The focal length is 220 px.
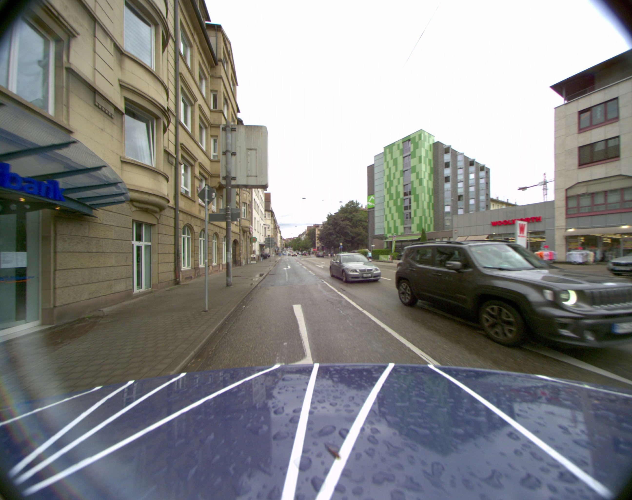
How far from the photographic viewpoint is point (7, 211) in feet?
12.4

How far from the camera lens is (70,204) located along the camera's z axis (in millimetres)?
4642

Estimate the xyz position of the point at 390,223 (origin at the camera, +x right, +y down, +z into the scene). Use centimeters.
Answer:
(1452, -563, 4364)

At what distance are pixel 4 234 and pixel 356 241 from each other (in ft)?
234

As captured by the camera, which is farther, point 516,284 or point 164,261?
point 164,261

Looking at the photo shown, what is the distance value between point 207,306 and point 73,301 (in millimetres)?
2878

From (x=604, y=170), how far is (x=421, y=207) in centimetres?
2140

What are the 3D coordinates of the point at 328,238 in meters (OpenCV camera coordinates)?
(3.56, -4.29, 69.70)

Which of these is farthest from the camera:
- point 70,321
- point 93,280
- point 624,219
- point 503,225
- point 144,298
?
point 503,225

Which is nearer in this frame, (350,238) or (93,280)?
(93,280)

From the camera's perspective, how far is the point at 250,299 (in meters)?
8.13

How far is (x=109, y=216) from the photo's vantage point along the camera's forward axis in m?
6.23

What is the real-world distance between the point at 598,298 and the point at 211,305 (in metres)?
8.03

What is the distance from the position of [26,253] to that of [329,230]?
66.2 metres

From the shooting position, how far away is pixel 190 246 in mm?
11884

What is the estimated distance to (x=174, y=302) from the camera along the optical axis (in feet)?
24.1

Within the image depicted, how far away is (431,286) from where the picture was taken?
15.5 feet

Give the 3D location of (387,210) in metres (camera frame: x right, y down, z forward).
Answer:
(14.03, -8.40, 44.30)

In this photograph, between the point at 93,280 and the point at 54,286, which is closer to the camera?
the point at 54,286

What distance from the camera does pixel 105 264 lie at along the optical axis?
19.9ft

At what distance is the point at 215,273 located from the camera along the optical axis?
616 inches

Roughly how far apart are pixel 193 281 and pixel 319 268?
12.7 metres

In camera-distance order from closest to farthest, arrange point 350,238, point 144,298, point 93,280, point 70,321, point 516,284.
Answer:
point 516,284 → point 70,321 → point 93,280 → point 144,298 → point 350,238
